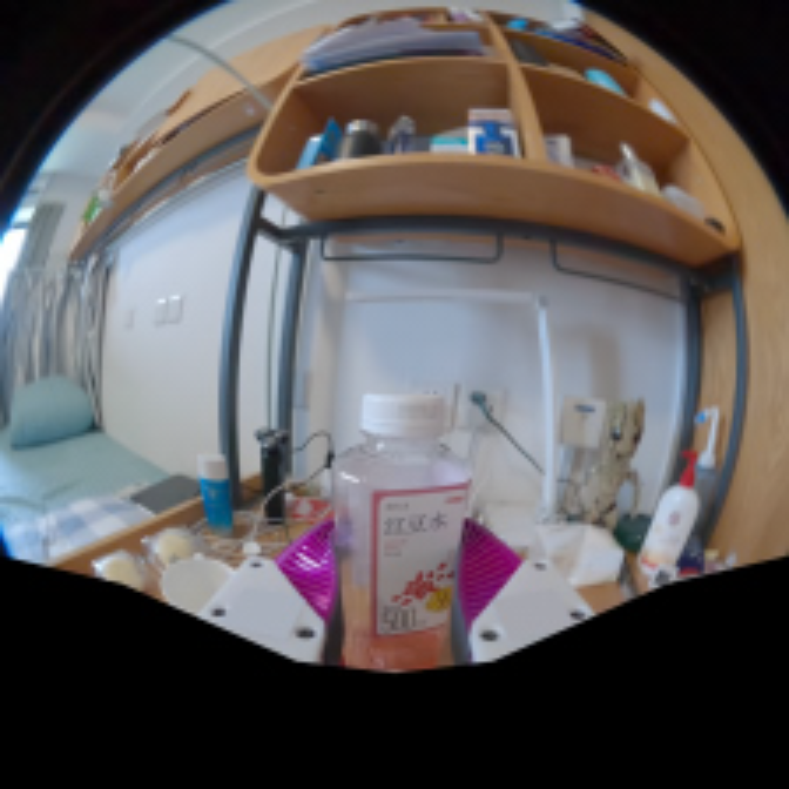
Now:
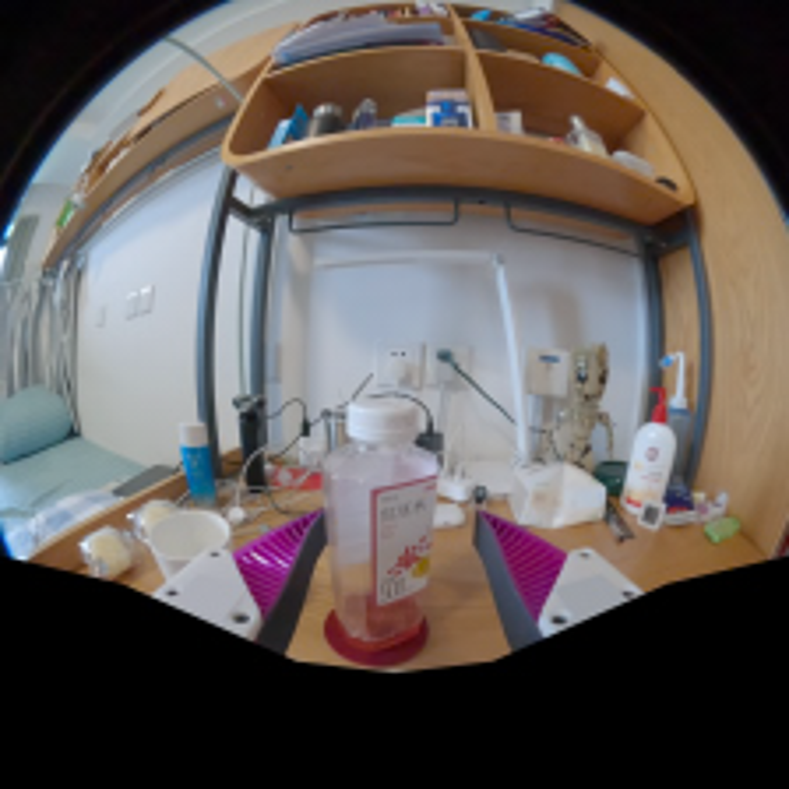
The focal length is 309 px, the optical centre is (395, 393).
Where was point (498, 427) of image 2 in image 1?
[525, 475]
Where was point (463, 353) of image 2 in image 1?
[497, 397]
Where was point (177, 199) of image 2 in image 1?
[210, 207]
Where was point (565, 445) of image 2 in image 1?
[591, 500]
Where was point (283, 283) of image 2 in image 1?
[315, 309]
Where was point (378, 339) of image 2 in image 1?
[410, 377]
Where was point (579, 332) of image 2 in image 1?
[617, 380]
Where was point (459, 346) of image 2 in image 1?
[494, 389]
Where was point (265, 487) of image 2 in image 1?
[284, 520]
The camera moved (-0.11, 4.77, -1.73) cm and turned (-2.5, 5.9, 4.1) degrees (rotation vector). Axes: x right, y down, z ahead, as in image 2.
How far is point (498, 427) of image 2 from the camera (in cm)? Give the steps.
Match in image 1: (525, 475)
Lens distortion: too large to triangulate
Depth ≈ 56.7 cm
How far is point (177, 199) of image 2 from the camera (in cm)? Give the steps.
Match in image 1: (210, 207)
Lens distortion: too large to triangulate
Depth ≈ 61.4 cm
